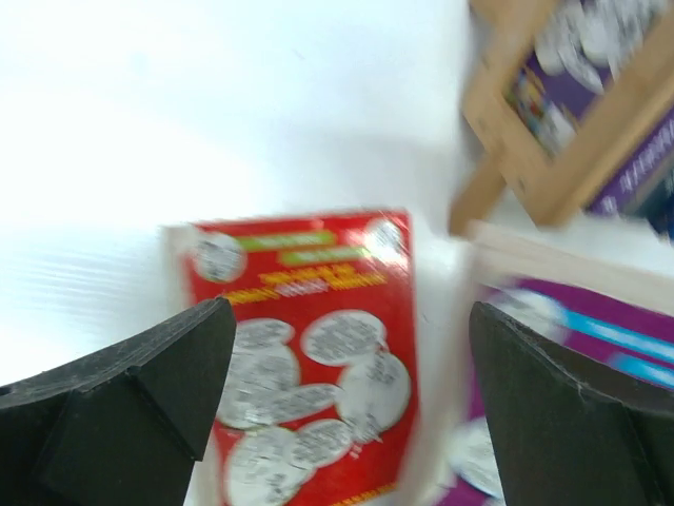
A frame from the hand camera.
Input: What's the z-distance of the red cover at 317,337 from the camera?
Output: 23.8 centimetres
Input: What's the z-distance of point 437,284 from the camera?
Output: 36.8 centimetres
Input: What's the z-distance of point 254,428 from the camera?
Output: 22.5 centimetres
Input: What's the z-distance of point 135,464 from the camera?
Output: 9.0 centimetres
Input: What's the z-distance of point 311,189 from the camera?
Output: 33.0 centimetres
